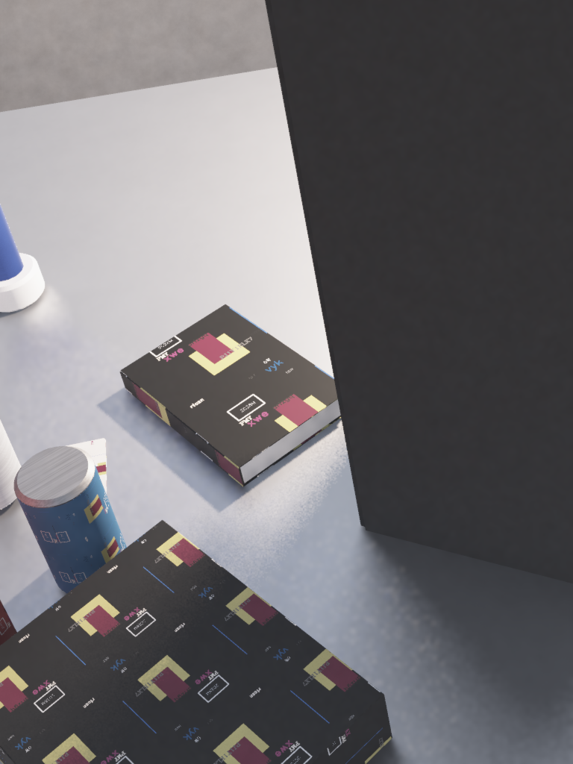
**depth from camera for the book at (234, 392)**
about 114.3 centimeters

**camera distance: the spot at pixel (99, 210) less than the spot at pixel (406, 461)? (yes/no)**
no

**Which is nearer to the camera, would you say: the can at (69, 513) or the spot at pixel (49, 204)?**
the can at (69, 513)

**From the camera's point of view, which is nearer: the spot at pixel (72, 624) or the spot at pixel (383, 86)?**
the spot at pixel (383, 86)

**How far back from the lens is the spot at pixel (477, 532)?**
about 96.2 centimeters

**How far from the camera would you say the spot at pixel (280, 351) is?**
about 117.7 centimeters

